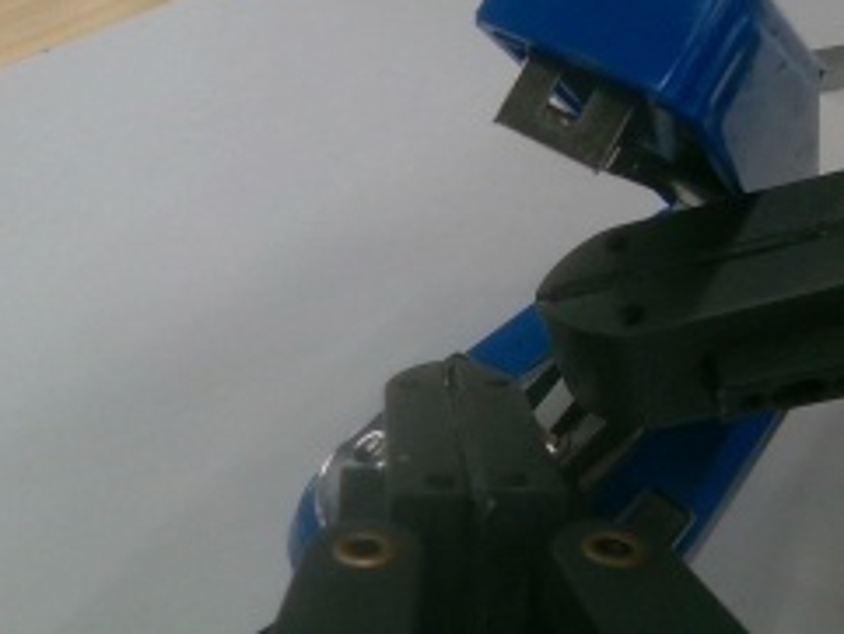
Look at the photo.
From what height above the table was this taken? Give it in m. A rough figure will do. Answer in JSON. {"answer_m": 0.13}
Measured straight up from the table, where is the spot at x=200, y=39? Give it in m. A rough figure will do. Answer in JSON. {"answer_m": 0.00}
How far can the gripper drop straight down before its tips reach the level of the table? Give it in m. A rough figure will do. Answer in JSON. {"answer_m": 0.04}
